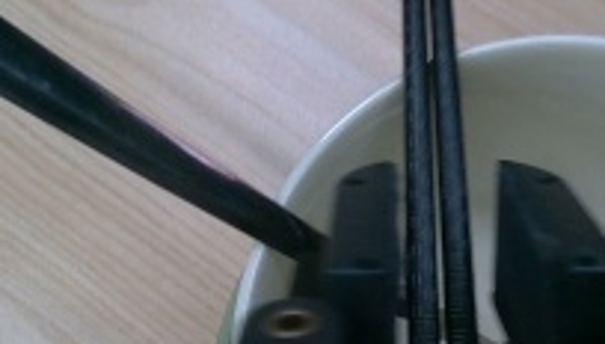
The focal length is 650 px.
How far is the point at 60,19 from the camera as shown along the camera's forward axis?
0.228 m

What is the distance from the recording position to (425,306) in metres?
0.083

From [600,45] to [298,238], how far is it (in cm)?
7.4

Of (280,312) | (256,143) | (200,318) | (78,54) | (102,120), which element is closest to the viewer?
(280,312)

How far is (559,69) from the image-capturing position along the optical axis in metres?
0.127

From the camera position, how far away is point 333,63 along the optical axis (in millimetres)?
211

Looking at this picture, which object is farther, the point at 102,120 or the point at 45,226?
the point at 45,226

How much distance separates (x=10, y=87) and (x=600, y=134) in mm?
114

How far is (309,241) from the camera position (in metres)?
0.095

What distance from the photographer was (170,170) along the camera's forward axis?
0.103 meters

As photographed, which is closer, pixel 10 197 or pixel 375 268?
pixel 375 268

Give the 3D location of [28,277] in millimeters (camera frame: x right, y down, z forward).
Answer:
(-75, 29, 191)

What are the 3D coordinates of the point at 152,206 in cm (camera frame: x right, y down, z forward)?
(-4.3, 1.0, 19.6)

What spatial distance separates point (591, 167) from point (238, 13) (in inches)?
5.11

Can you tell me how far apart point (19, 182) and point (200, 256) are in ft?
0.199

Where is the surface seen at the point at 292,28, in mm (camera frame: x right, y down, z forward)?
(-3, -48, 218)

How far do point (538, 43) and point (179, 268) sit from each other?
0.380ft

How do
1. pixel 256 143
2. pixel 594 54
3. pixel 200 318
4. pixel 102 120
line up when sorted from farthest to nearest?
1. pixel 256 143
2. pixel 200 318
3. pixel 594 54
4. pixel 102 120

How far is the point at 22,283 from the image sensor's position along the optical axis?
190 millimetres

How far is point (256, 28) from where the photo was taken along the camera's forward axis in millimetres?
219

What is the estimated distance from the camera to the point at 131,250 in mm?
191

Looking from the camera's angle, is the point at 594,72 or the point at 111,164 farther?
the point at 111,164
